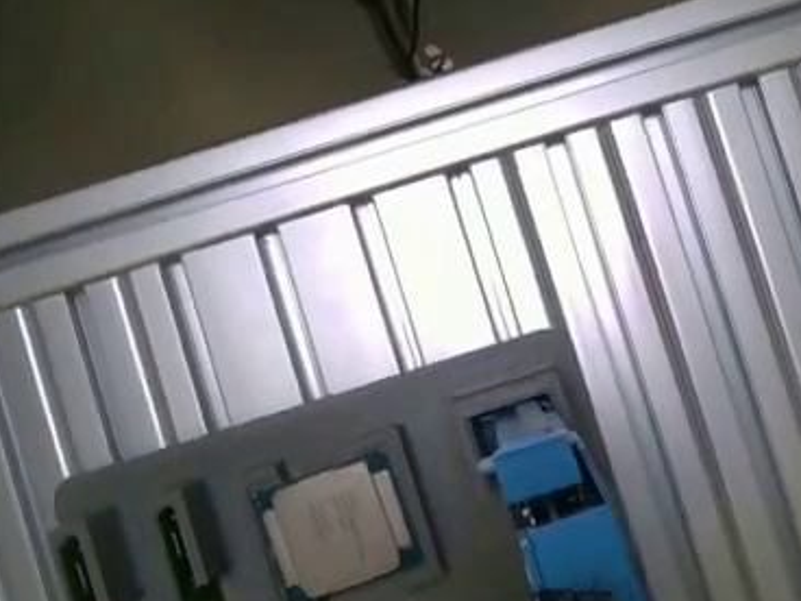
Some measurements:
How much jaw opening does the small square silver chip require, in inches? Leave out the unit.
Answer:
1.9
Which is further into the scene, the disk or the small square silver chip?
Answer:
small square silver chip
